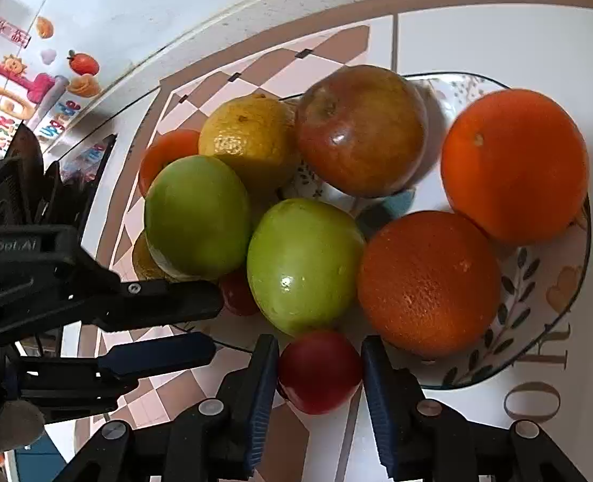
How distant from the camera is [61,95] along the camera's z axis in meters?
0.450

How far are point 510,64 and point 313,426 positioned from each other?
25.1cm

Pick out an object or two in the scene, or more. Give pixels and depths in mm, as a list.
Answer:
- patterned plate (543, 290): 104 mm
- red-brown apple (361, 130): 129 mm
- small red fruit (319, 370): 99 mm

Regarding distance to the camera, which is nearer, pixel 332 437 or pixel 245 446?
pixel 245 446

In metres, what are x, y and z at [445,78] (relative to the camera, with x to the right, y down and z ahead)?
(0.079, -0.090, 0.150)

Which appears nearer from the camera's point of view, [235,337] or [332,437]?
[332,437]

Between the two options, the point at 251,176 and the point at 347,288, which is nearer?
the point at 347,288

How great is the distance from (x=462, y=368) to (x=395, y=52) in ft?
0.705

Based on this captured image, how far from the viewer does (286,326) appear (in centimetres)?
13.7

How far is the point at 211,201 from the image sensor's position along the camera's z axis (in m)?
0.137

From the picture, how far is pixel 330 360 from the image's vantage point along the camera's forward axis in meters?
0.100

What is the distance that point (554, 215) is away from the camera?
8.8cm

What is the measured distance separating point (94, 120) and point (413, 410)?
66.6cm

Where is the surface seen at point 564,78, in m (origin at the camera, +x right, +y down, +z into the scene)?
(0.163, -0.106, 0.135)

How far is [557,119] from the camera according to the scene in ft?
0.271

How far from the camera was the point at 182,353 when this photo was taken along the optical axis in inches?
6.44

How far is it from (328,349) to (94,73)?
53.8 centimetres

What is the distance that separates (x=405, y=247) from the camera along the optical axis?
0.105m
